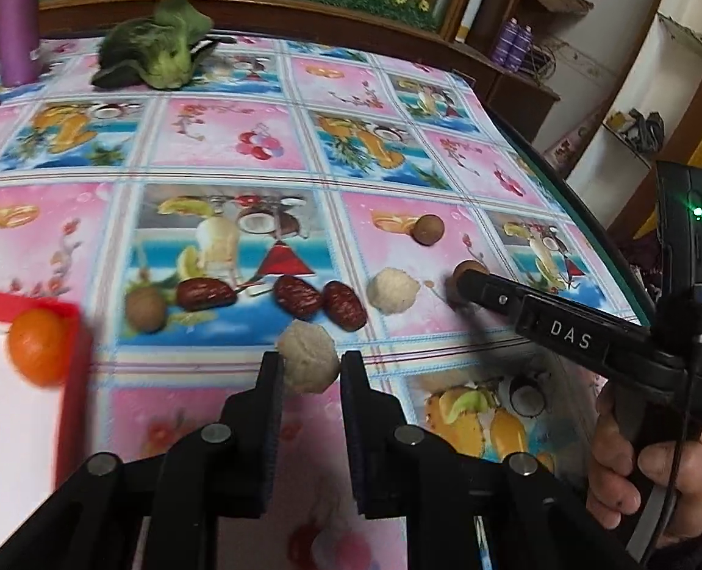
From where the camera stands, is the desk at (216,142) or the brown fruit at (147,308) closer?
The brown fruit sits closer.
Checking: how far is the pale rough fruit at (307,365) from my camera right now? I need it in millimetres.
Maybe 121 mm.
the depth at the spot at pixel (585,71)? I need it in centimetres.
The camera is 121.0 cm from the spot at pixel (585,71).
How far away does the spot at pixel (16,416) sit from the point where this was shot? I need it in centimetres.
The depth is 10.8 cm.
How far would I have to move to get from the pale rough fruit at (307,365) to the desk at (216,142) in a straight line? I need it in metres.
Estimated: 0.236 m.
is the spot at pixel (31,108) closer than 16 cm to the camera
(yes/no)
No
